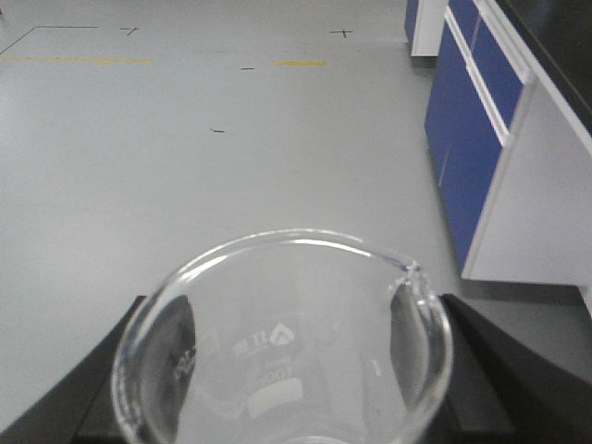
**Question:** How far does the spot at (431,381) lie from the point of view of this shot? Use feet. Leave out the unit.
**Answer:** 0.3

**Question:** What's the straight distance from the spot at (94,91) over to the spot at (277,43)? Use feet. Leave out the unit.
**Answer:** 3.5

**Question:** Estimate how far from the lens the spot at (277,43) is. Use feet. Leave out the unit.
**Answer:** 9.0

**Question:** Compute the depth of the spot at (252,230) in camera coordinates. Use feet. Leave out the unit.
**Answer:** 5.0

**Question:** Distance of the spot at (49,372) from the lens? Use feet. Leave out the unit.
**Answer:** 3.8

**Question:** The spot at (278,143) — depth? Use feet. Leave out the unit.
**Answer:** 6.4

**Question:** what depth is the spot at (418,117) at
Use feet. Leave out the unit.
**Answer:** 6.8

**Question:** What's the z-distance of the spot at (94,91) from the camera? Use feet. Leave out the unit.
**Answer:** 7.6

